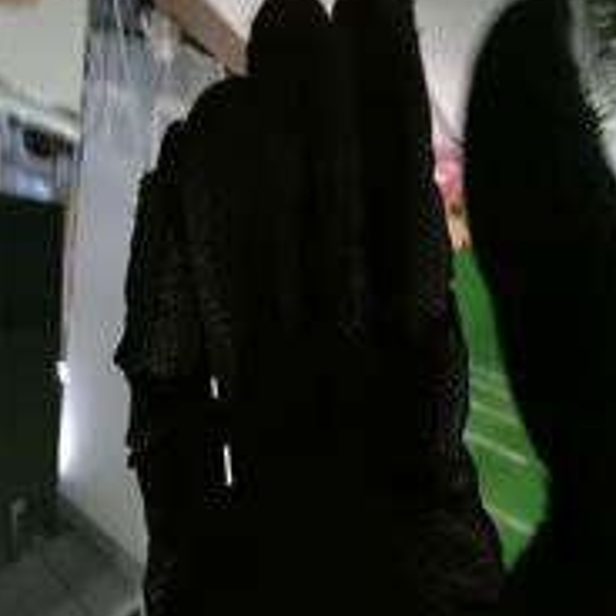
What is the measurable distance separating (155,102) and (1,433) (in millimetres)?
2269

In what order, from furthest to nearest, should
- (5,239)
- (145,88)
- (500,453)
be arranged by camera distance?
(145,88) → (500,453) → (5,239)

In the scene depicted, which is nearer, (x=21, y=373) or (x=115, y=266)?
(x=21, y=373)

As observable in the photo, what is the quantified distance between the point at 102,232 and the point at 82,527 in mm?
1423

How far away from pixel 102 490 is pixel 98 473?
8.3 centimetres

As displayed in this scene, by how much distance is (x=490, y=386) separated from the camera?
126.6 cm

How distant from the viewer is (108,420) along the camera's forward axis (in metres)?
3.123

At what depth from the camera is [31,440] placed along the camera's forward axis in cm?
79.8

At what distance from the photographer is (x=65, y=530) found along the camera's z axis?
10.961 feet

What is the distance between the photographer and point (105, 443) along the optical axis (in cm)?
314.3

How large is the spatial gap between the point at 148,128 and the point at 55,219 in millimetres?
2150

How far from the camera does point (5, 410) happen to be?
0.750 metres

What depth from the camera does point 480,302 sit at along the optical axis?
1279 mm

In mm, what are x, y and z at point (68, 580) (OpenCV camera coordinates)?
(-1851, 1186, 2965)

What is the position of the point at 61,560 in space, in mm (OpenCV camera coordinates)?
(-1991, 1150, 3102)

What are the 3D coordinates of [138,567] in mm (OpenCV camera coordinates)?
(-1342, 1158, 3041)

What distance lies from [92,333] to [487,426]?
3069 millimetres

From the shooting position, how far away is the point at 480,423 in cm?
127.5

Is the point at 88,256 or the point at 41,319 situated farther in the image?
the point at 88,256

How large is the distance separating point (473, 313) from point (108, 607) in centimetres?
286.7

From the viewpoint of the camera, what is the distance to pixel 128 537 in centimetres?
307.4

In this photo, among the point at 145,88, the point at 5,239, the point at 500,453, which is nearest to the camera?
the point at 5,239
